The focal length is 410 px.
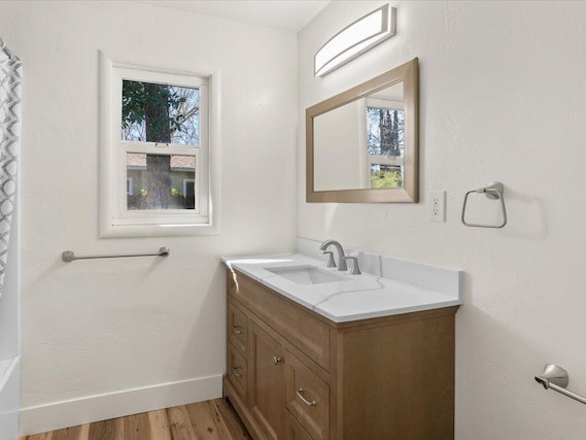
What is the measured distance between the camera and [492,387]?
1.36 meters

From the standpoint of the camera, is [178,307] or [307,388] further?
[178,307]

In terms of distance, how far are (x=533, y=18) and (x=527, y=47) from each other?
0.08 m

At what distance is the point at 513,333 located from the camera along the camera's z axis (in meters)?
1.30

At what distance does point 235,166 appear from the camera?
250 cm

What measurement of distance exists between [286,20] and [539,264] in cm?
199

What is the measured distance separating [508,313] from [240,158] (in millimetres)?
1697

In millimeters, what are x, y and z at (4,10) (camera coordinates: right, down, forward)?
(-1407, -1020, 1994)

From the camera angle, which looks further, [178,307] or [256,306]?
[178,307]

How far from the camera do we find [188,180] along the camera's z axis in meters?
2.46

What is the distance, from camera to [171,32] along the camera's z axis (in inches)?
91.8

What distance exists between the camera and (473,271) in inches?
56.3

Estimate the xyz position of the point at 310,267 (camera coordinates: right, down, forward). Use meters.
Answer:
(0.09, 0.25, 2.19)

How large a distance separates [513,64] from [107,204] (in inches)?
76.5

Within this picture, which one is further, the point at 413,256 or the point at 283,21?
the point at 283,21

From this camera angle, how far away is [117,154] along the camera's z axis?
89.7 inches

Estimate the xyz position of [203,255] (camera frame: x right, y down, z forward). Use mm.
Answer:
(-529, 207, 2428)

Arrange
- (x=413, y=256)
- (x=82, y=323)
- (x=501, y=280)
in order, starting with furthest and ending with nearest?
(x=82, y=323) > (x=413, y=256) > (x=501, y=280)

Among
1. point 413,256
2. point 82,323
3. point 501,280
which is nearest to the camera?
point 501,280

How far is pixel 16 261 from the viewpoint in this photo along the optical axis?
201 cm

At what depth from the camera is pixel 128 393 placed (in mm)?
2278

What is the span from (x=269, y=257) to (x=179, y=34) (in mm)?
1383

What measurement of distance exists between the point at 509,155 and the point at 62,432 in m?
2.41
